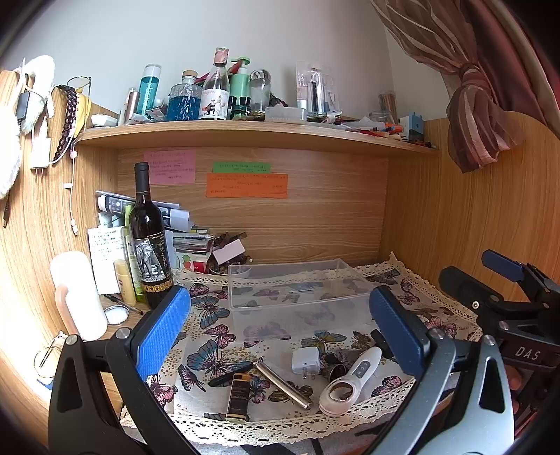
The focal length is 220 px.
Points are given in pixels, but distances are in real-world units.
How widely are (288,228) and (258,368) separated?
0.386 meters

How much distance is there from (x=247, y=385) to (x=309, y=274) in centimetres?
32.4

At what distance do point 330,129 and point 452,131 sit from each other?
229mm

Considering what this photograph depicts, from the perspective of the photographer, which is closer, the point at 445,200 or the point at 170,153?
the point at 445,200

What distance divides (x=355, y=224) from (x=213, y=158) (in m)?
0.439

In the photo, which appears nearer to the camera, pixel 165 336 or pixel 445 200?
pixel 165 336

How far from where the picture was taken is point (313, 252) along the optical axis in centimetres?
60.9

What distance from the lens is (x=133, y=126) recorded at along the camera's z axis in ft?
0.837

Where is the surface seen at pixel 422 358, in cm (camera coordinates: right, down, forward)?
(5.2, 4.9, 5.4)

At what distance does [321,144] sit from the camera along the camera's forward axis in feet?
1.351

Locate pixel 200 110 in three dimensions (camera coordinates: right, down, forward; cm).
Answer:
(-13.7, -19.8, 30.8)

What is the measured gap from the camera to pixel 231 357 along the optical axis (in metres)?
0.268

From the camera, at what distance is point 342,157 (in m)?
0.556

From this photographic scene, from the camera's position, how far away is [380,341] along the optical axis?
286 millimetres

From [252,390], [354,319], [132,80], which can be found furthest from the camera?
[132,80]

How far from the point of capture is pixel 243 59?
385mm

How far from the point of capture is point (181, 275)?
420 mm
